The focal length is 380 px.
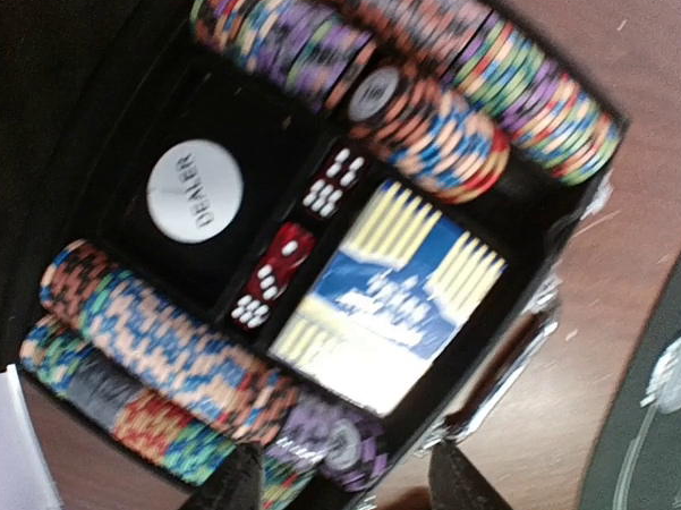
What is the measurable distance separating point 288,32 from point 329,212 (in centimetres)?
7.5

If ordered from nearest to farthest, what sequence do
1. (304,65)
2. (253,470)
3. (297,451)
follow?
(253,470), (304,65), (297,451)

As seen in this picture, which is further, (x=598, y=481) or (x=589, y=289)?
(x=598, y=481)

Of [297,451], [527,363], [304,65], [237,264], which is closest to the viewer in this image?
[304,65]

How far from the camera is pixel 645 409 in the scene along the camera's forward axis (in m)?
0.208

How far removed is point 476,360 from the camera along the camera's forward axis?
15.6 cm

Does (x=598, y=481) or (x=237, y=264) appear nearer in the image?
(x=237, y=264)

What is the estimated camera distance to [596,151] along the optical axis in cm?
13.6

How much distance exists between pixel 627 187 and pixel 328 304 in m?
0.190

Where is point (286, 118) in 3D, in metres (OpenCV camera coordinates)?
(-0.025, -0.063, 0.167)

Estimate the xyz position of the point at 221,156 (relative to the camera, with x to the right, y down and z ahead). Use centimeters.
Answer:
(-5.5, -4.5, 16.6)

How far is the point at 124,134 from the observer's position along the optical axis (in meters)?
0.142

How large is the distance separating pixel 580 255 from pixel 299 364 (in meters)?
0.165

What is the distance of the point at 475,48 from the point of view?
130 mm

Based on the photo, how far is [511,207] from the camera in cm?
16.6

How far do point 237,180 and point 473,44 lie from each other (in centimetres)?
11.7

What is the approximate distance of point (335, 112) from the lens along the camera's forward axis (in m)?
0.150

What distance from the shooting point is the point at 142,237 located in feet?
0.560

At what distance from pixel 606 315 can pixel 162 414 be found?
256 millimetres

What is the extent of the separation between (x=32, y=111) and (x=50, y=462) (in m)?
0.252

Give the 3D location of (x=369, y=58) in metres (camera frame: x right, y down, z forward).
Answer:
(0.011, -0.076, 0.134)

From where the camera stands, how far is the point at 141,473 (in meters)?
0.204

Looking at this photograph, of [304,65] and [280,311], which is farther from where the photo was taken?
[280,311]
